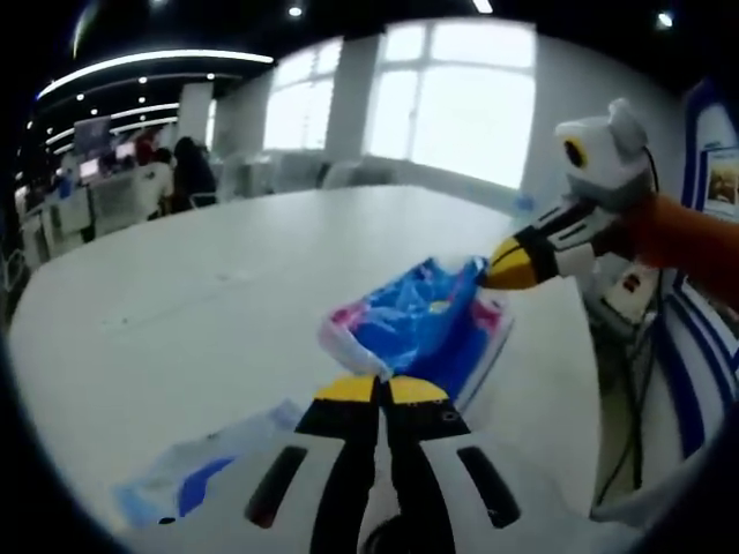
### Is pixel 557,323 farther from the camera than pixel 198,398, or is it the other way around?
pixel 557,323

### Verify: pixel 218,196 has smaller depth from the camera than pixel 262,426.
nope

### Check whether the distance from the camera to pixel 413,167 is below 1000 millimetres.
nope

